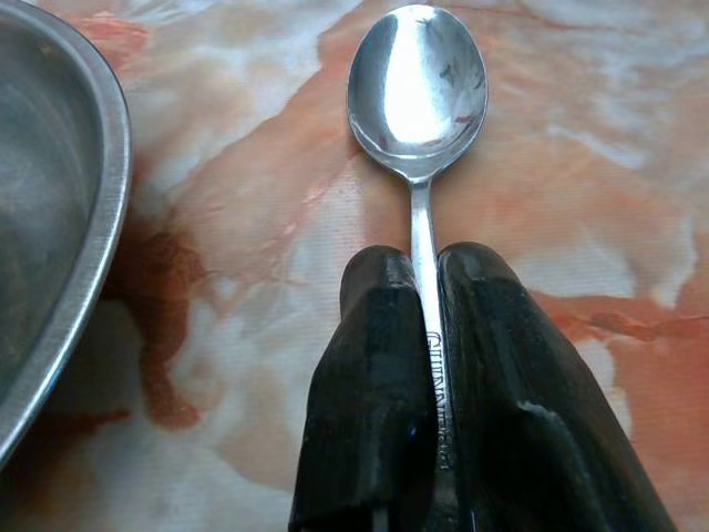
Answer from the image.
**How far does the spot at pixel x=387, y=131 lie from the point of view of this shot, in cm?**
13.8 cm

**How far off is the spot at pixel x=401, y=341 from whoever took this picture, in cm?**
6.7 cm

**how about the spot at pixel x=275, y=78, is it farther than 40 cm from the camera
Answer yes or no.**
no

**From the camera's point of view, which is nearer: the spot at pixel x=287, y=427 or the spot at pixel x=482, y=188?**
the spot at pixel x=287, y=427

